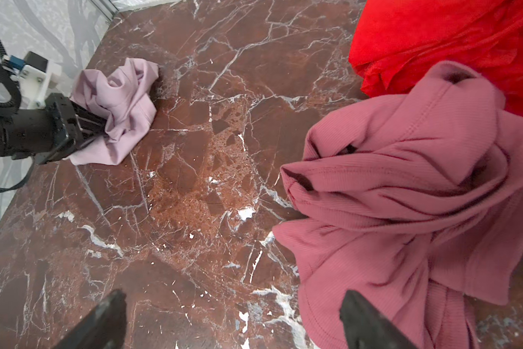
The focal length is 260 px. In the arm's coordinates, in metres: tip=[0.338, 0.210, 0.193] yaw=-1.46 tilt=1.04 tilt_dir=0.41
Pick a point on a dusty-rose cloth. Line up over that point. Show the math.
Dusty-rose cloth: pixel (112, 96)
Spot straight below the gripper: (309, 302)
Error right in the picture: about -0.275 m
Error up in the picture: about 0.289 m
Picture right, in the arm's axes = (cos(yaw), sin(yaw)) = (cos(-1.46), sin(-1.46)) = (0.111, -0.994)
Picture up, in the arm's axes = (-sin(yaw), cos(yaw)) = (0.994, 0.111)
Move = error right * picture right + error up * picture up = -0.275 * (0.111, -0.994) + 0.289 * (0.994, 0.111) = (0.257, 0.305) m
Target = tip + move = (0.338, 0.210) + (0.257, 0.305) = (0.595, 0.515) m
Distance to move = sqrt(0.257^2 + 0.305^2) = 0.399 m
Lined up to begin with (within 0.02 m)? 0.399 >= 0.02, so no
